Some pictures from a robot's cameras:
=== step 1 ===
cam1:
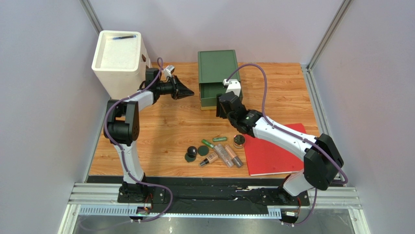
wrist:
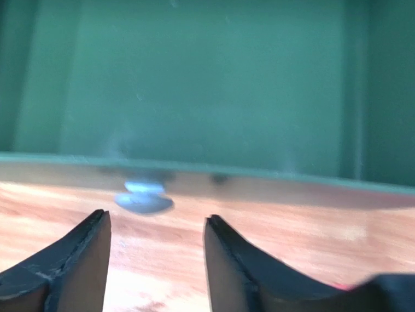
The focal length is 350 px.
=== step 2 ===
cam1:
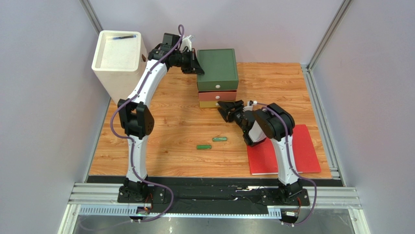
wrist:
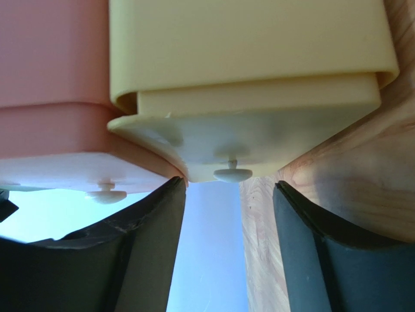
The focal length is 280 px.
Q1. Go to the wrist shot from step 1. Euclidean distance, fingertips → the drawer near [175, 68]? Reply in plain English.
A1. Estimated at 7.5 centimeters.

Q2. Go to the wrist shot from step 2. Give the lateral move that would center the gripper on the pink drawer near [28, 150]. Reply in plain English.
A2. Just about 4.8 centimeters left.

